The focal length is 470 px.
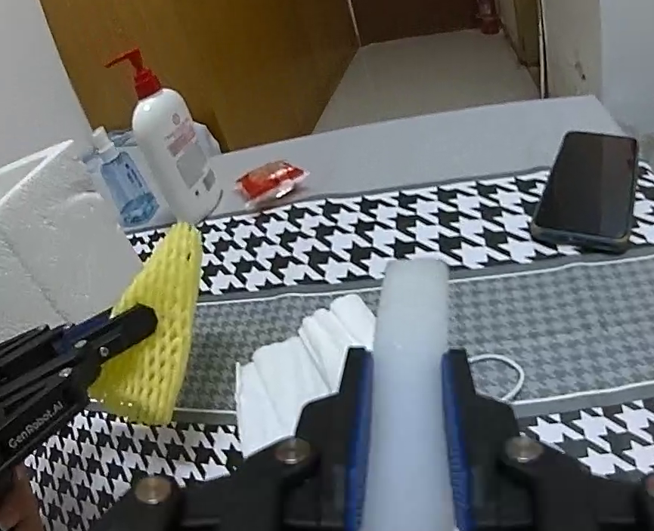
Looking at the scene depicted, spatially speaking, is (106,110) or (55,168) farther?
(106,110)

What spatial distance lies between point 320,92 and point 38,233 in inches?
102.64

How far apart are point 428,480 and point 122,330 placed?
0.633ft

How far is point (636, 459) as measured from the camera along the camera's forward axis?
0.602 feet

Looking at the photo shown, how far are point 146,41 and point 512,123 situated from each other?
1.408 m

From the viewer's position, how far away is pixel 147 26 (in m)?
1.361

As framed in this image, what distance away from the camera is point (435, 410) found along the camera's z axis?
10.7 centimetres

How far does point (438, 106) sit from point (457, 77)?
0.448 meters

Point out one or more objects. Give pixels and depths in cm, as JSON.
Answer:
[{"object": "pale translucent soft bar", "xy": [413, 399], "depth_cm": 11.0}]

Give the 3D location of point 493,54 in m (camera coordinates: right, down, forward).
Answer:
(1.101, -1.456, 2.790)

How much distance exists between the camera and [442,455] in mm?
97

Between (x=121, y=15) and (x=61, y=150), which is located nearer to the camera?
(x=61, y=150)

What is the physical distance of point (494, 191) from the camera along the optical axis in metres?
0.387

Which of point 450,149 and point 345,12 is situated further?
point 345,12

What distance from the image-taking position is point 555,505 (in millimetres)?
61

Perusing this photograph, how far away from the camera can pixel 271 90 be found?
2.035 meters

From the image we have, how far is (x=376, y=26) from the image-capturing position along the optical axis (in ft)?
11.620

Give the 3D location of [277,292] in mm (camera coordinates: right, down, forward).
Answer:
(-40, 22, 372)
